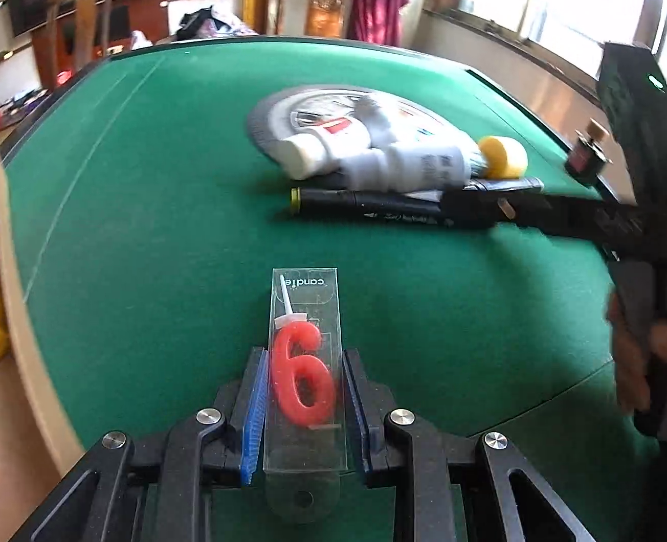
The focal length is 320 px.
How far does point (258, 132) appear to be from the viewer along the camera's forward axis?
9.70 inches

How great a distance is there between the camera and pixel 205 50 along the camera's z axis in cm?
43.1

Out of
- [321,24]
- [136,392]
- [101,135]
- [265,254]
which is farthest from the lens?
[321,24]

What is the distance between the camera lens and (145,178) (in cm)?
19.3

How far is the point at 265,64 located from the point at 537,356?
472 millimetres

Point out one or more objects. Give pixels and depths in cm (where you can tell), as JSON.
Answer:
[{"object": "black marker", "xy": [377, 206], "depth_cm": 18.9}, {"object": "clear rigid candle box", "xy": [307, 359]}, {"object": "counter", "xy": [152, 206], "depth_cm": 17.7}, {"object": "small dark bottle", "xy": [587, 155]}]

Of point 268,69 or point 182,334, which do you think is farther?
point 268,69

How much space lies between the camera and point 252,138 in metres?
0.24

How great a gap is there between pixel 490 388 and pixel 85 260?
23.6 centimetres

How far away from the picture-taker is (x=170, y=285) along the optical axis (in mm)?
145

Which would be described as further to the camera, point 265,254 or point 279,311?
point 265,254

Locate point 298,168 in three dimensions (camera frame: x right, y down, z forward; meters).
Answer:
(-0.021, -0.065, 0.192)

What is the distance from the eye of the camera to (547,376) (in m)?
0.15

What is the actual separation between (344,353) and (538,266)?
0.18 meters

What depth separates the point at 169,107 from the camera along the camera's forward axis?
26.8cm

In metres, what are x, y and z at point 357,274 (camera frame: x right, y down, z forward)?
(0.013, 0.002, 0.169)

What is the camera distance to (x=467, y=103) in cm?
41.8

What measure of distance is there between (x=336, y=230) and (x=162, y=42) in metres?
2.17
